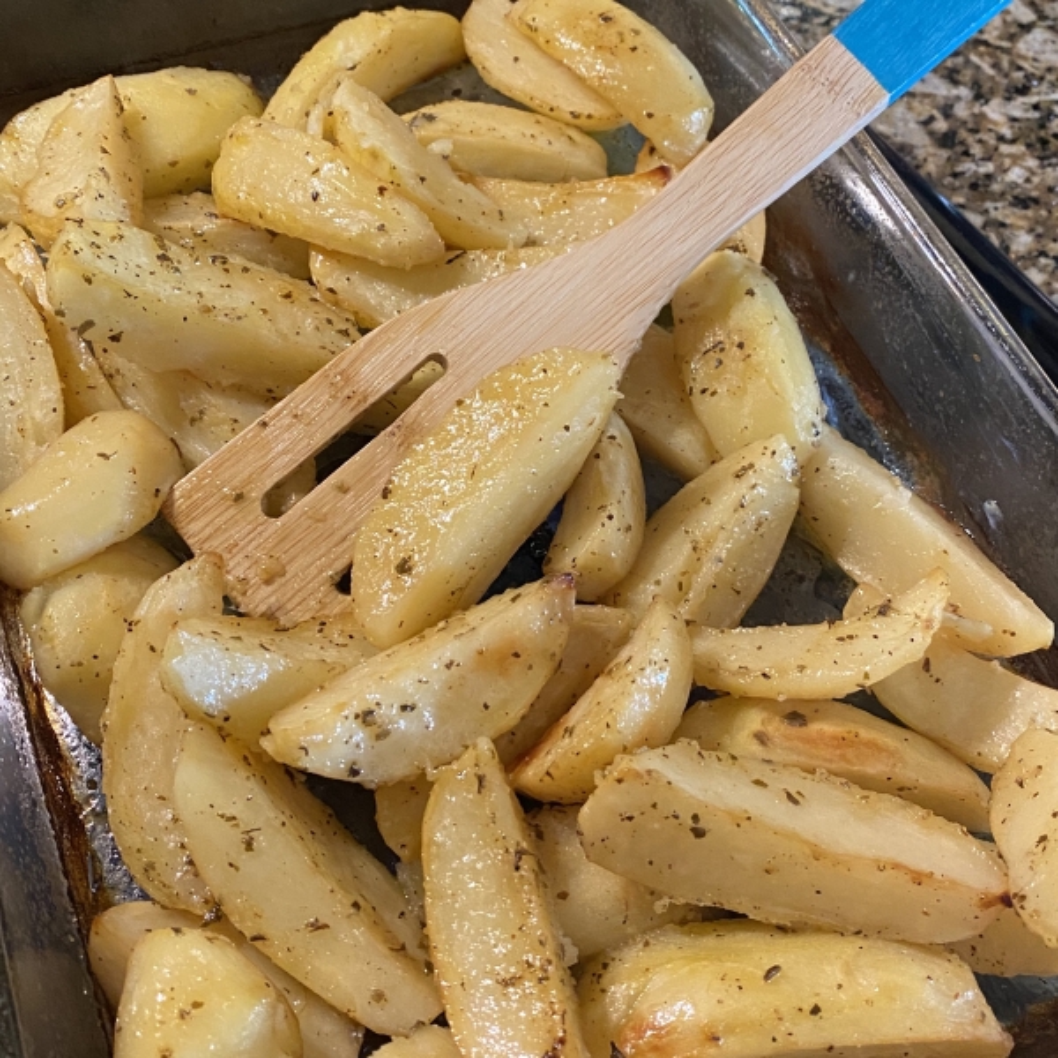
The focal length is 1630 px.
Q1. Let's figure out how wide the roasted potato wedge at (790,845) is.
A1. 0.032 m

Q2. How far back from the lens is the roasted potato wedge at (790,845)?
A2. 0.344 m

Q3. The roasted potato wedge at (790,845) — how long is it?
A3. 0.092 m

